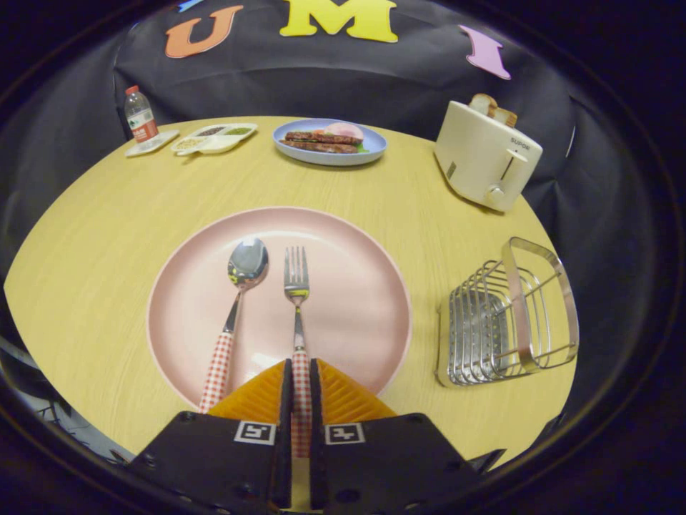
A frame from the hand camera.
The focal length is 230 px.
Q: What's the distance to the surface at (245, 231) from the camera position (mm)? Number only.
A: 198
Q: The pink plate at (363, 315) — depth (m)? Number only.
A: 0.173
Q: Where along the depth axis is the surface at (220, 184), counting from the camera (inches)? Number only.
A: 10.5
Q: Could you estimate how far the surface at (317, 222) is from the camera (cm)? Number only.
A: 20.8
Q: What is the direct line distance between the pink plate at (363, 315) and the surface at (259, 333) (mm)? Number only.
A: 80
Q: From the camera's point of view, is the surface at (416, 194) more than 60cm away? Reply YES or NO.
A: NO.
